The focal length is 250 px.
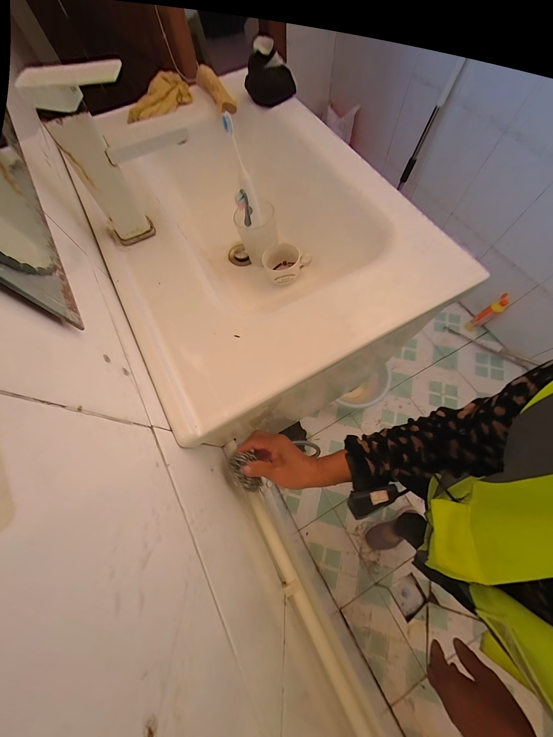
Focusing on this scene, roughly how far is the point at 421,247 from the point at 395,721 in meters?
1.50

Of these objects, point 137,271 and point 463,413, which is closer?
point 463,413

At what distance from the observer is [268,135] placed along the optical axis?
54.5 centimetres

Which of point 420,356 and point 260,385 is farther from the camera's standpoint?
point 420,356

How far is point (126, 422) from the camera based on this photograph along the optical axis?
0.653 feet

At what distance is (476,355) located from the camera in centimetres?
127.2

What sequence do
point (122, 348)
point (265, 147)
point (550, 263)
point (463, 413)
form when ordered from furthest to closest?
1. point (550, 263)
2. point (265, 147)
3. point (463, 413)
4. point (122, 348)

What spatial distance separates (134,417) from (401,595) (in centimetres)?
131.0

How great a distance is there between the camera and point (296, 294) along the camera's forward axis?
497 mm

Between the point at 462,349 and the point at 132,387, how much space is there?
155.2 centimetres

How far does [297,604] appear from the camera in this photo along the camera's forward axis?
0.36 m

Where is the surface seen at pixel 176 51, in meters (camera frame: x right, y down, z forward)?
(-0.238, -0.753, 0.583)

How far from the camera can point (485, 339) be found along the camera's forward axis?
50.15 inches

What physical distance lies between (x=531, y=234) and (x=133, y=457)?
150.8cm

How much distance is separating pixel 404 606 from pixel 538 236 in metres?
1.54

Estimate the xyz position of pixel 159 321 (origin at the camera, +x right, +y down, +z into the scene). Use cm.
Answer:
(-16.0, -6.4, 33.5)

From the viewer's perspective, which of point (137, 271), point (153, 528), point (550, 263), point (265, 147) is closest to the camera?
point (153, 528)

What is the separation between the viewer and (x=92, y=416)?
0.16 m

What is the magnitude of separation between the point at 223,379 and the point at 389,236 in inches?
13.62

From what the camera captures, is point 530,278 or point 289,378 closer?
point 289,378

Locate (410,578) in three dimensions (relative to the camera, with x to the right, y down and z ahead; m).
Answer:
(0.538, 0.846, 0.989)

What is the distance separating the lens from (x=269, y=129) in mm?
535

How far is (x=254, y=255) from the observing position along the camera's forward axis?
509 mm
